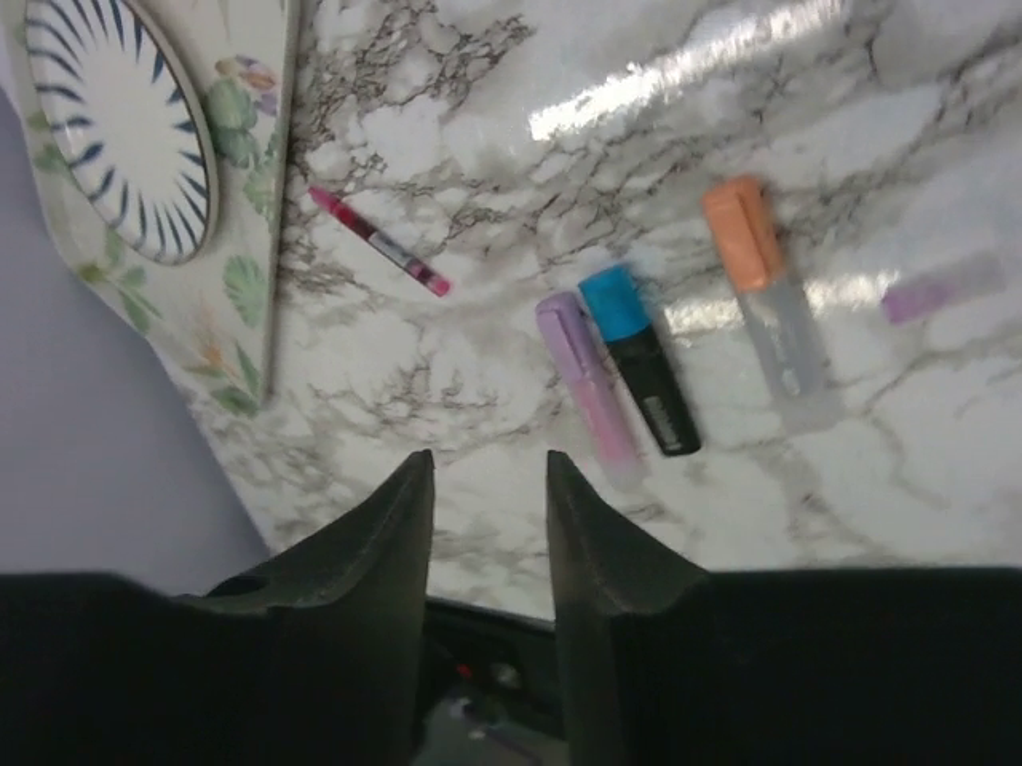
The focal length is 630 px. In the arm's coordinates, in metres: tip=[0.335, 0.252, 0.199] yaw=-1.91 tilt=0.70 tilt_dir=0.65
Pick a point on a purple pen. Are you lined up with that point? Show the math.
Purple pen: at (566, 334)
Where the gripper would land if it went straight down: (721, 275)
Offset right in the picture ≈ -0.076 m
Offset up in the picture ≈ -0.047 m
Picture right, in the arm's axes = (cos(yaw), sin(yaw)) = (cos(-1.91), sin(-1.91)) = (-0.333, -0.943)
Picture up, in the arm's axes = (-sin(yaw), cos(yaw)) = (0.943, -0.333)
Move = offset right × picture right + offset up × picture up = -0.076 × (-0.333, -0.943) + (-0.047) × (0.943, -0.333) = (-0.019, 0.087) m
New position = tip + move = (0.335, 0.252) + (-0.019, 0.087) = (0.316, 0.339) m
Length of the move = √((-0.019)² + 0.087²) = 0.089 m
Lined up (within 0.02 m)? 0.089 ≥ 0.02, so no
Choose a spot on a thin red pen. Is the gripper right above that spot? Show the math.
Thin red pen: at (385, 246)
Where the gripper would land if it went straight down: (721, 275)
Offset right in the picture ≈ -0.205 m
Offset up in the picture ≈ -0.020 m, ignoring height (the point only appears above the landing spot because of the viewpoint)
Picture right, in the arm's axes = (cos(yaw), sin(yaw)) = (cos(-1.91), sin(-1.91)) = (-0.333, -0.943)
Picture up, in the arm's axes = (-sin(yaw), cos(yaw)) = (0.943, -0.333)
Move = offset right × picture right + offset up × picture up = -0.205 × (-0.333, -0.943) + (-0.020) × (0.943, -0.333) = (0.049, 0.200) m
New position = tip + move = (0.335, 0.252) + (0.049, 0.200) = (0.384, 0.452) m
Length of the move = √(0.049² + 0.200²) = 0.206 m
Lined up (within 0.02 m)? 0.206 ≥ 0.02, so no
